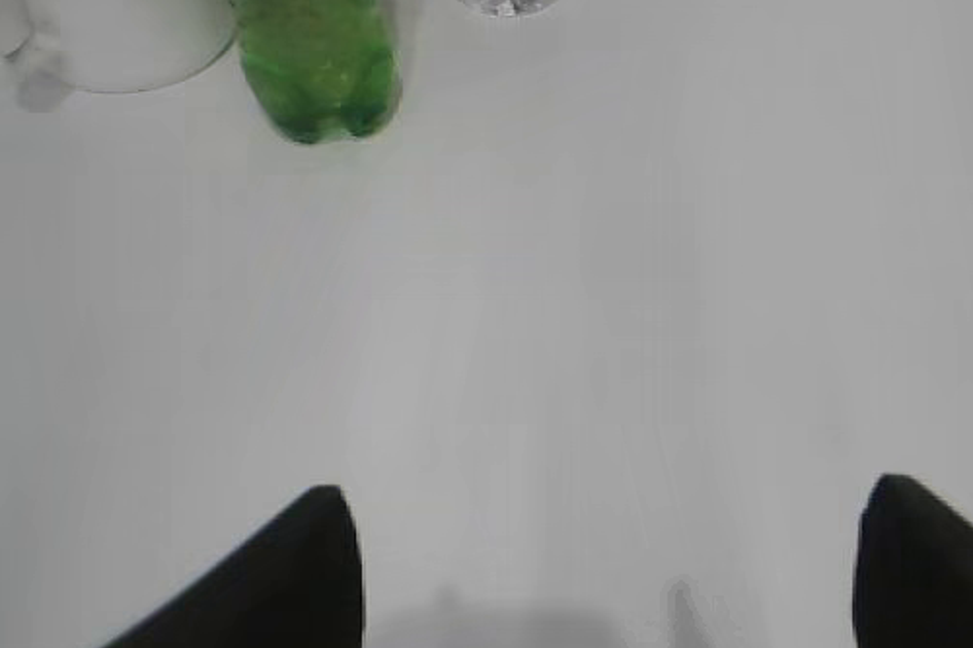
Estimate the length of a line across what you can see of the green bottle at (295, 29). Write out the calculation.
Actual size ≈ 5.2 cm
Opposite edges: (240, 41), (379, 11)
Apparent size = √((379 − 240)² + (41 − 11)²) = 142 px
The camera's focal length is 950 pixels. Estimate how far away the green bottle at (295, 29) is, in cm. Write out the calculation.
Distance = focal length × actual size / apparent size = 950 × 5.2 / 142 = 34.8 cm
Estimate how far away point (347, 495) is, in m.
0.303
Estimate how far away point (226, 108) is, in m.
0.401
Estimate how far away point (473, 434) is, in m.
0.316
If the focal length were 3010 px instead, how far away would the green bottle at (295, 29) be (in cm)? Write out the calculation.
Distance = focal length × actual size / apparent size = 3010 × 5.2 / 142 = 110.2 cm
